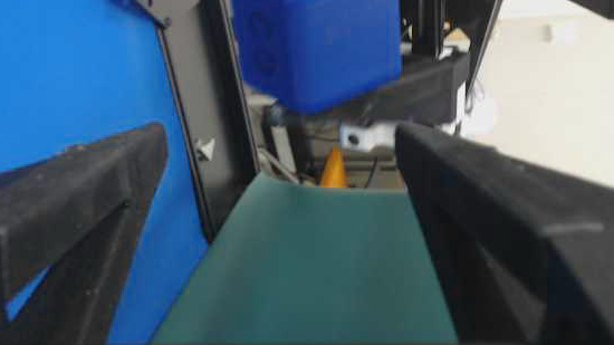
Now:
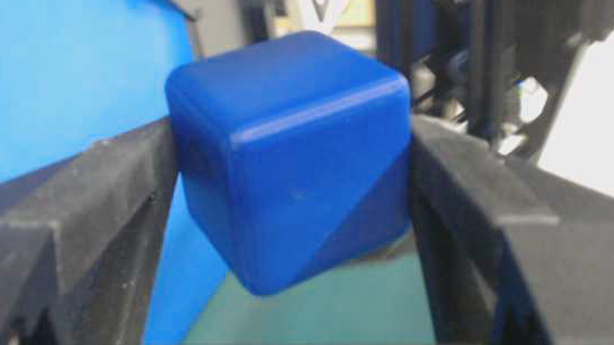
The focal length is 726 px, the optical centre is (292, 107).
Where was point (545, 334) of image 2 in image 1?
on the gripper
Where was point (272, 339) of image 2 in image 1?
[244, 324]
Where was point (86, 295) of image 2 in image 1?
on the gripper
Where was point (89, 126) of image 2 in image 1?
[74, 122]
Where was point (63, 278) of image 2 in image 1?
on the gripper
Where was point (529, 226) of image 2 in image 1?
on the gripper
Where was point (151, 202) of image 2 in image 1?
on the gripper
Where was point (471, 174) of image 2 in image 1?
on the gripper
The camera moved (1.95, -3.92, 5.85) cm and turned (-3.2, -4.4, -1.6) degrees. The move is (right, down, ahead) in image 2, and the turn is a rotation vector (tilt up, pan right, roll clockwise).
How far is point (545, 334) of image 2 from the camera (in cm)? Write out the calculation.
Same point in image 1: it moves with the camera, so can't triangulate
Estimated depth ~ 7.8 cm
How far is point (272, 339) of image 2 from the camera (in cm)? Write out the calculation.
Same point in image 1: (244, 324)
Lens distortion: small
With the camera's turn undone = (244, 324) rotated by (3.2, 4.4, 1.6) degrees = (295, 279)
Parallax in y = 279 - 339 = -60 px
Pixels from centre = 279 - 107 = 172 px
Depth = (focal length * move down - pixels from centre * move ahead) / parallax = (726 * (-3.92) - 172 * 5.85) / (-60) = (-2845.92 - 1006.2) / (-60) = -3852.12 / (-60) = 64.2 cm
